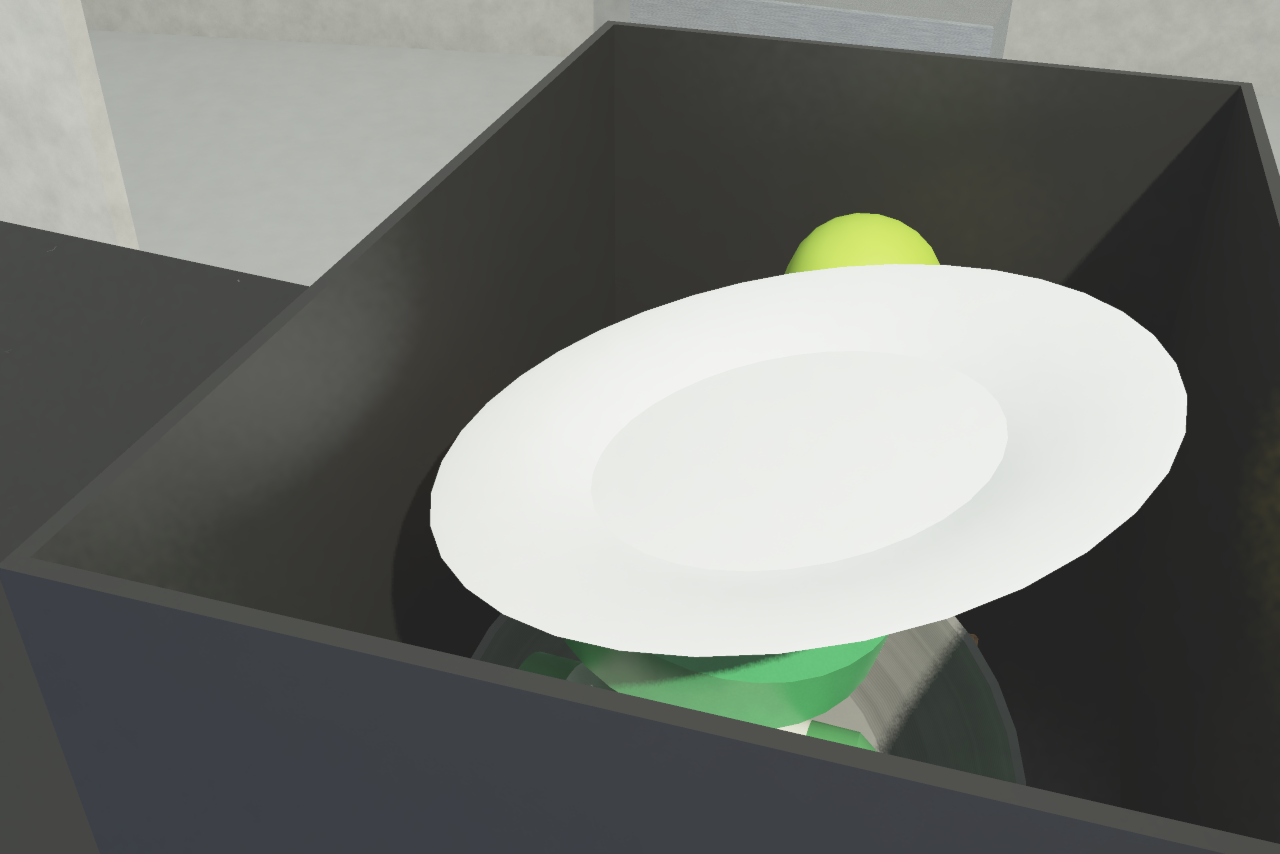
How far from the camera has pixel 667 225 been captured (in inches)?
23.04

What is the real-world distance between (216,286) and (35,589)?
0.60 meters

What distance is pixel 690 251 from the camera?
58.9cm

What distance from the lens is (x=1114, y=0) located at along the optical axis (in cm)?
351.8

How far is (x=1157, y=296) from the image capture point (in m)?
0.54

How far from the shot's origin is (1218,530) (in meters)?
0.39

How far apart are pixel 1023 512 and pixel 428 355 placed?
0.658 ft

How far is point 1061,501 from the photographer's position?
299 mm

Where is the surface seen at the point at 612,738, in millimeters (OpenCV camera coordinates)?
(-5, 54, 218)

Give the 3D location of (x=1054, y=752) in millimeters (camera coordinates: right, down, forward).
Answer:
(161, 126, 488)

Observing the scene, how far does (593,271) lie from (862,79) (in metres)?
0.14

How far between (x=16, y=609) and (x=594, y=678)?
0.17m

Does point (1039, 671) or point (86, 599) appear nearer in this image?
point (86, 599)

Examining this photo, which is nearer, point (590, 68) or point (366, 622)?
point (366, 622)

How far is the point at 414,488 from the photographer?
42.0 centimetres

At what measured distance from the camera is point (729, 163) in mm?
559

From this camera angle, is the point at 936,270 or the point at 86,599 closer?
the point at 86,599
